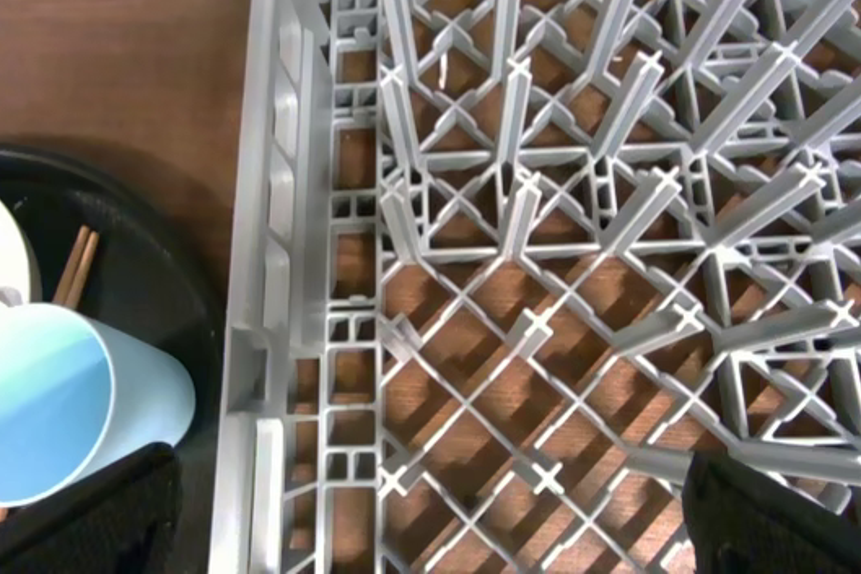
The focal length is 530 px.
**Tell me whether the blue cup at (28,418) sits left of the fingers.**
Yes.

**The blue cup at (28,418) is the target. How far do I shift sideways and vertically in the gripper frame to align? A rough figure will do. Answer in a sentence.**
It's 0.18 meters left and 0.08 meters down.

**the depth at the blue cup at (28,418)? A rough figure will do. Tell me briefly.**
Close to 0.24 meters.

